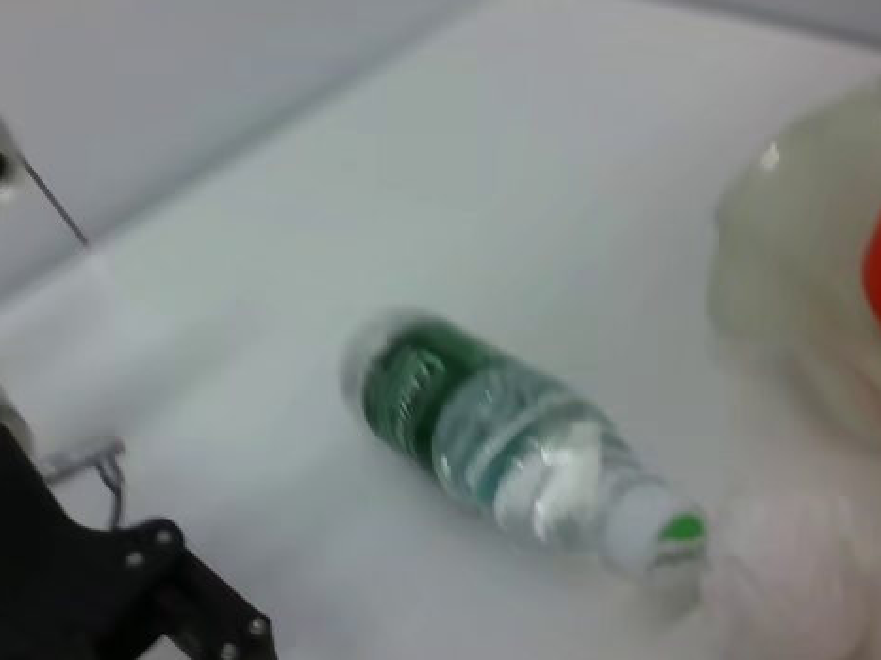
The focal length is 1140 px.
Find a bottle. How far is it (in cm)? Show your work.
Position in the image: (514, 444)
Endpoints: (489, 515), (570, 388)
Size in the image = sqrt((570 - 489)^2 + (515 - 388)^2) = 151 px
Physical size: about 5.4 cm
Distance from the camera = focal length * physical size / size in the image = 1140 * 5.4 / 151 = 40.8 cm
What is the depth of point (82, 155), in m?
0.808
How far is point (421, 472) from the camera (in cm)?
49.1
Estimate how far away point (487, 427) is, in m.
0.413
